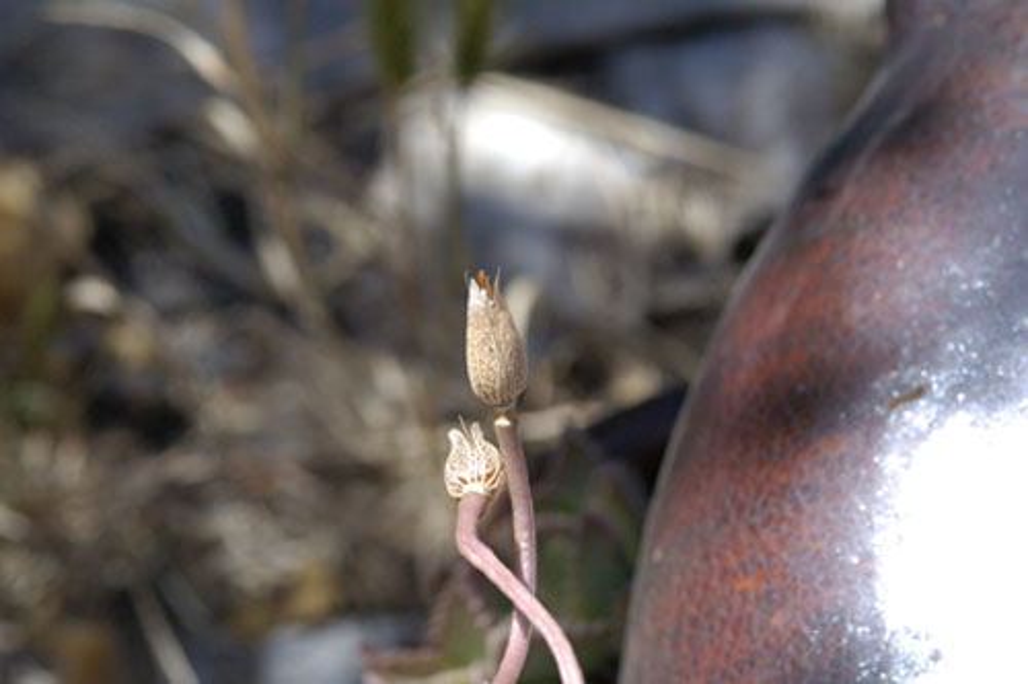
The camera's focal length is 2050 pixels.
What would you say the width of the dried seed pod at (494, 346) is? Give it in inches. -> around 0.2 in
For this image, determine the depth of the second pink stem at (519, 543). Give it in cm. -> around 19.8 cm
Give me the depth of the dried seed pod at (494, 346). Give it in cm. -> around 18.0 cm
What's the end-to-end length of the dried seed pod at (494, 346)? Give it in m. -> around 0.012 m
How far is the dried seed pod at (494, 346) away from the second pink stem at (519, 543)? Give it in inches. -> around 1.0 in
